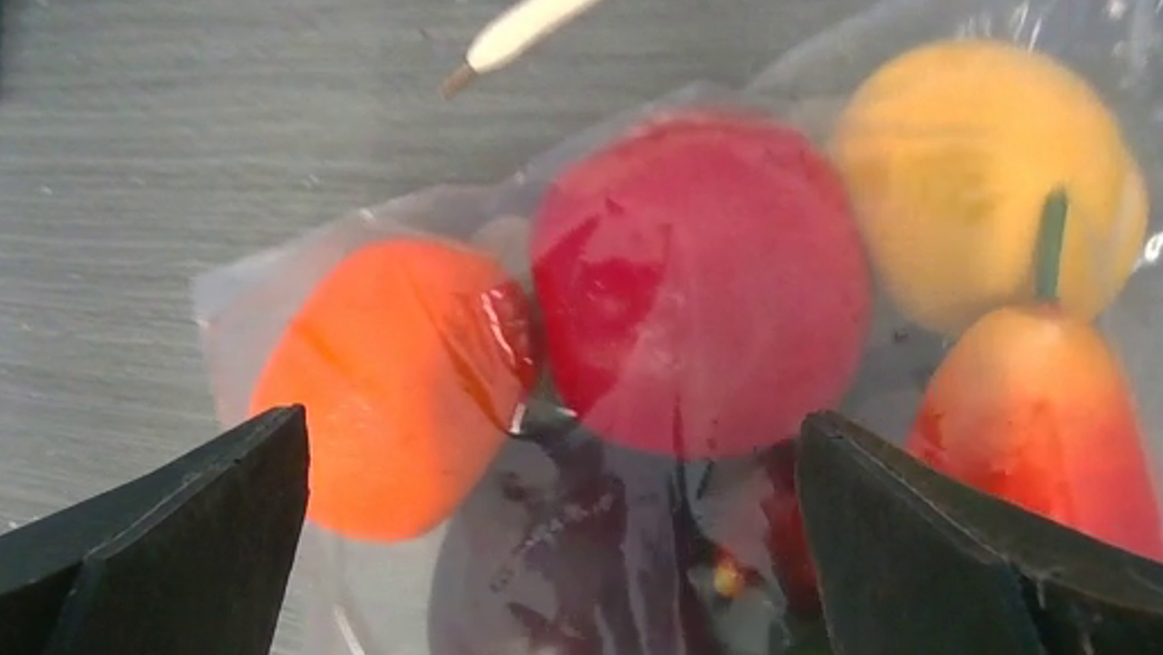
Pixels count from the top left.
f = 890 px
Width-wise, the yellow fruit @ (957, 142) comes in at 5.0 cm.
The range from the camera to the bag is 16.6 cm.
Measured in 3D, the distance from the yellow fruit @ (957, 142) to the bag @ (986, 223) is 1.7 cm.
